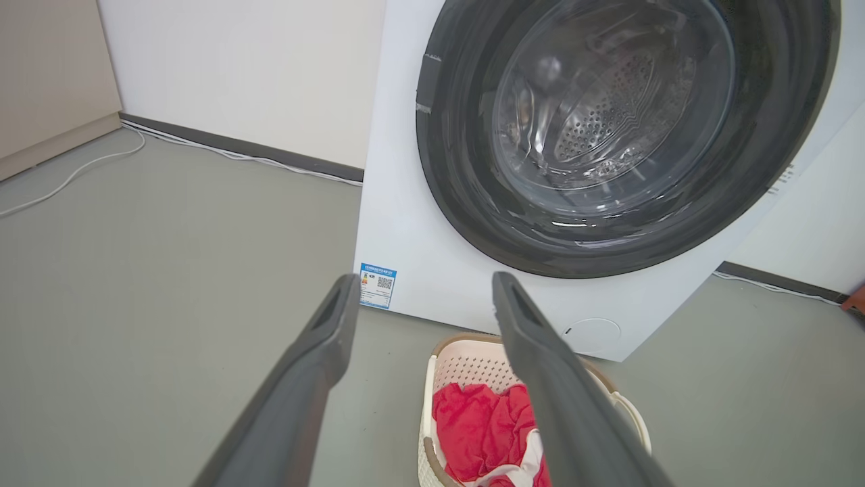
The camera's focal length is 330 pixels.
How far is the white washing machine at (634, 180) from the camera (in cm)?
48.0
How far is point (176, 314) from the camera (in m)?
0.61
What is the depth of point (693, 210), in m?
0.49
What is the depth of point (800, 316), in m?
1.17
